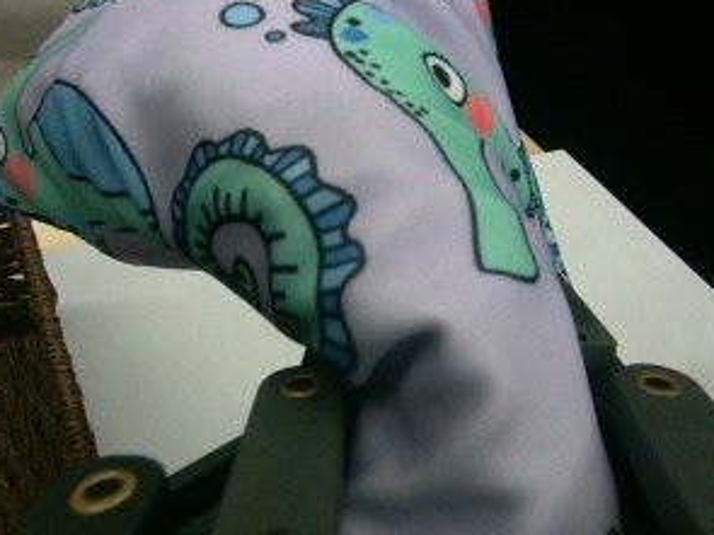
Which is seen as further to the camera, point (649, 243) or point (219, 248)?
point (649, 243)

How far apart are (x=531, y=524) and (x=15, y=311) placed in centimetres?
36.1

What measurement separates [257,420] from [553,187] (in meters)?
0.58

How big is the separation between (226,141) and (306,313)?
26 millimetres

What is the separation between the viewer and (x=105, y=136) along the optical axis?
0.08 metres

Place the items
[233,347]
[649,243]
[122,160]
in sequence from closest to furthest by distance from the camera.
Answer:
[122,160], [233,347], [649,243]

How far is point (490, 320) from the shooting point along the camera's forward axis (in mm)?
65

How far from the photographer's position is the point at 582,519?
0.06 meters

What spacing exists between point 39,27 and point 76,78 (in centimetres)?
204.2

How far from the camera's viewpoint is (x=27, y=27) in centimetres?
171.7

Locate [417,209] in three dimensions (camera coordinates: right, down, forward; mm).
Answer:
(8, -8, 68)

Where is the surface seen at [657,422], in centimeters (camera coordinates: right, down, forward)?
(3.9, 2.0, 6.4)

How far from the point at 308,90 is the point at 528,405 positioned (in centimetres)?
5.1

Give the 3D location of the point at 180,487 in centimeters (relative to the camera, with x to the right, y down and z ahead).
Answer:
(-2.3, 2.9, 7.2)

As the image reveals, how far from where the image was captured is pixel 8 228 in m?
0.30

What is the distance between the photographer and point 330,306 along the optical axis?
0.225 feet

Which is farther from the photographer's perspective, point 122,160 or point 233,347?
point 233,347

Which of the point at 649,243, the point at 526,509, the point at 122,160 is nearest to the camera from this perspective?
the point at 526,509

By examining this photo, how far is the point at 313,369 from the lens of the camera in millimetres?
82

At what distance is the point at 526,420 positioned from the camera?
0.06m

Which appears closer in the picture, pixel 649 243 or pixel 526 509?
pixel 526 509

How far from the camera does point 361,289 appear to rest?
0.218 ft

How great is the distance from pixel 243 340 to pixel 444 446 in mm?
323
